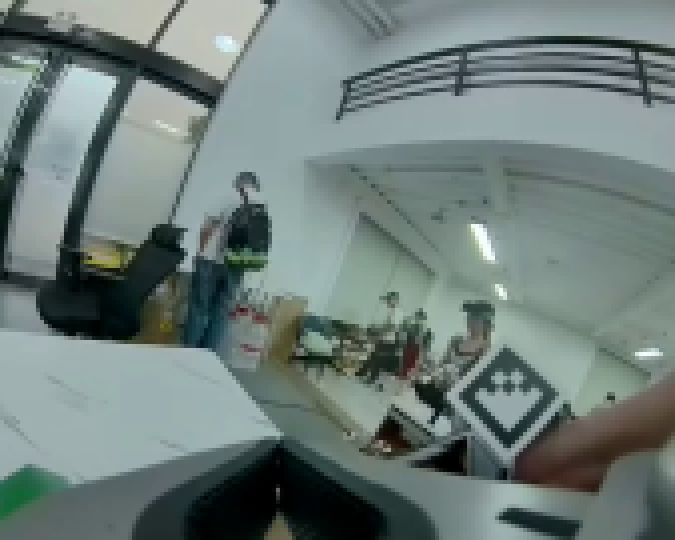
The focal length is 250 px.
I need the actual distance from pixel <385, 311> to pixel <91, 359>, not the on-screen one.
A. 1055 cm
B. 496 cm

B. 496 cm

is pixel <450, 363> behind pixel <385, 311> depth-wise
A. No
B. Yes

A. No

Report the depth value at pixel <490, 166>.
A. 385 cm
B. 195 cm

B. 195 cm

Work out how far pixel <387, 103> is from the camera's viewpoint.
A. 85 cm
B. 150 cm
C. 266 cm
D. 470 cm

C. 266 cm

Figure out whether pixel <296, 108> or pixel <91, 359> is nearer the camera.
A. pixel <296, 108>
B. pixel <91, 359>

B. pixel <91, 359>

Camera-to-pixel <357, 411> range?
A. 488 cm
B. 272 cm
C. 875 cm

B. 272 cm

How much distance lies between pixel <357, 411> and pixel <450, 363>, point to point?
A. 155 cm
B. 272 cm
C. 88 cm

A. 155 cm

